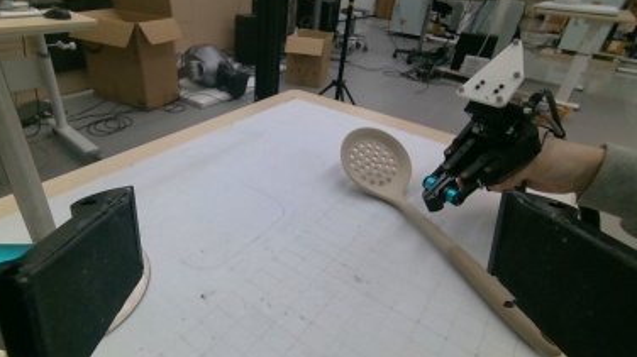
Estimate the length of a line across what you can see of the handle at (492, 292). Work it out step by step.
True span ≈ 21.7 cm
Endpoints: (399, 199), (556, 356)
Span in pixels = √((556 − 399)² + (356 − 199)²) = 222 px
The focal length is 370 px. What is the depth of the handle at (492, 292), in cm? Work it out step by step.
Distance from the camera = focal length × true span / span in pixels = 370 × 21.7 / 222 = 36.2 cm
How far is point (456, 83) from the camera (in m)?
3.243
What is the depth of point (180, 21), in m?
2.830
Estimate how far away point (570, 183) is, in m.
0.400
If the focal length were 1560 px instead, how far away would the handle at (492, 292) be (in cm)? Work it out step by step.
Distance from the camera = focal length × true span / span in pixels = 1560 × 21.7 / 222 = 152.5 cm
